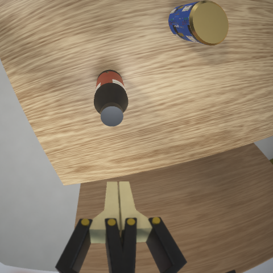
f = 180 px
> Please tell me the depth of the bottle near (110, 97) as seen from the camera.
251 millimeters
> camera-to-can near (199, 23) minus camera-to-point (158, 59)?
-130 millimeters
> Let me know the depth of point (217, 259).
394 millimeters
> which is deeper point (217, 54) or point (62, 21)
Point (217, 54)
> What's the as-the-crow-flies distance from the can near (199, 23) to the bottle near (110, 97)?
181 millimeters
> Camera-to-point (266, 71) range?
407 millimeters
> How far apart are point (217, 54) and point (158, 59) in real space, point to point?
143 millimeters
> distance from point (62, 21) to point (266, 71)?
519 millimeters
